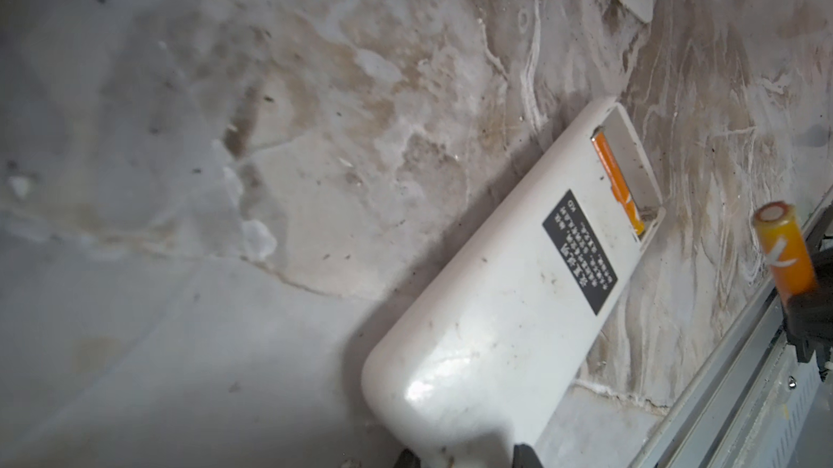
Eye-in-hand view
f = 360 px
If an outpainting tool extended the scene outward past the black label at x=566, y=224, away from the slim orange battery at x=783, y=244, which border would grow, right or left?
Left
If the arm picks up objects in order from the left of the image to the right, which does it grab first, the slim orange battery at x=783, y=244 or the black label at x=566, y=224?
The black label
